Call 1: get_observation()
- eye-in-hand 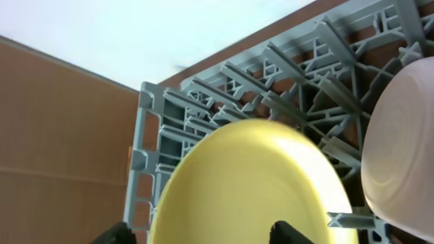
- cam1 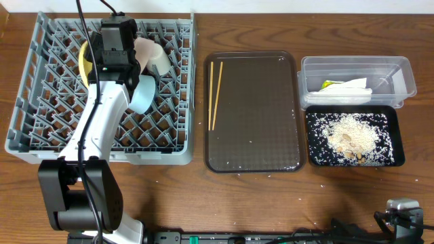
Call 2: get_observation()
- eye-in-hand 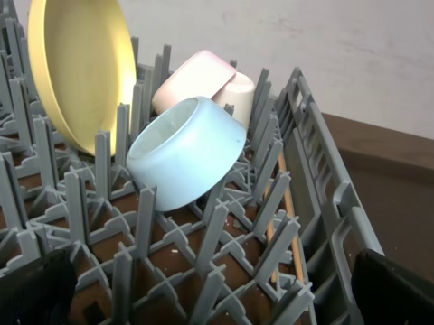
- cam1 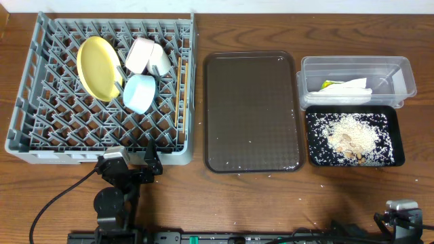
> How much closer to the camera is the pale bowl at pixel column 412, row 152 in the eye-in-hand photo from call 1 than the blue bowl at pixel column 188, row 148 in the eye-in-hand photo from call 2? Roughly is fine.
0.09 m.
